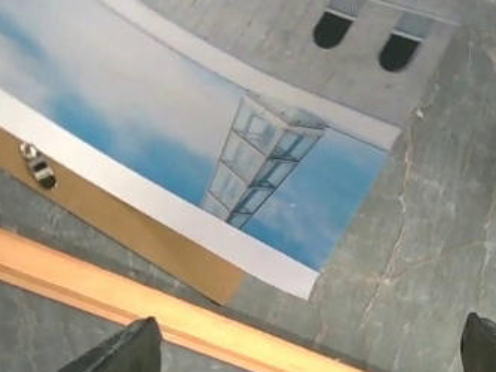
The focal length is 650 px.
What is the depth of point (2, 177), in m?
0.29
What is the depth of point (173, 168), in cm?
32.0
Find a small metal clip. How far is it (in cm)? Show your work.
Location: (36, 164)
Endpoints: (27, 143), (50, 190)
Size in the image = sqrt((50 - 27)^2 + (190 - 143)^2) = 52 px
True size: about 2.3 cm
Depth = focal length * true size / size in the image = 650 * 2.3 / 52 = 28.7 cm
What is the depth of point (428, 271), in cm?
39.3
